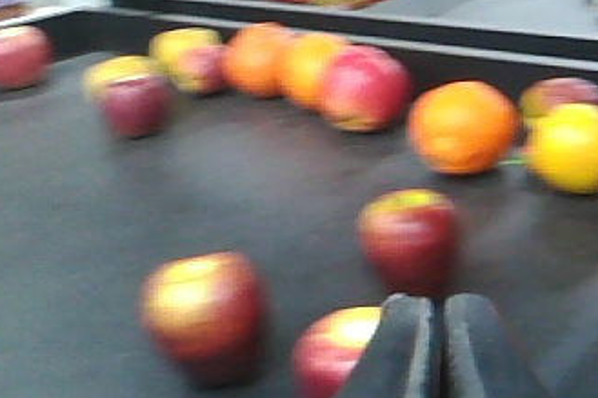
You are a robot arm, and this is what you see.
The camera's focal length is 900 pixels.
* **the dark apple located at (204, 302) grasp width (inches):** 2.9
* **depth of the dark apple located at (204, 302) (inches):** 21.7
